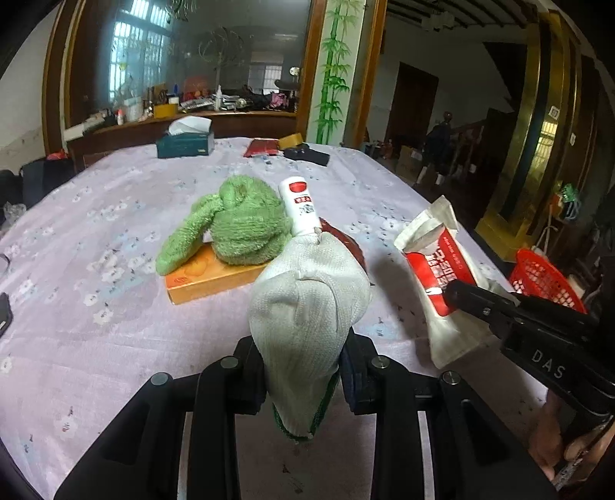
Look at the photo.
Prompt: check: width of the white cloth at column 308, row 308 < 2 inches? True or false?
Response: true

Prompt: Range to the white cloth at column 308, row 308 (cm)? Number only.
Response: 8.5

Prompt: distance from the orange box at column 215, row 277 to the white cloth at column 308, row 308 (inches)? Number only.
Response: 4.7

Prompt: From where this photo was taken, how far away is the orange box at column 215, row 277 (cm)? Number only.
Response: 17.9

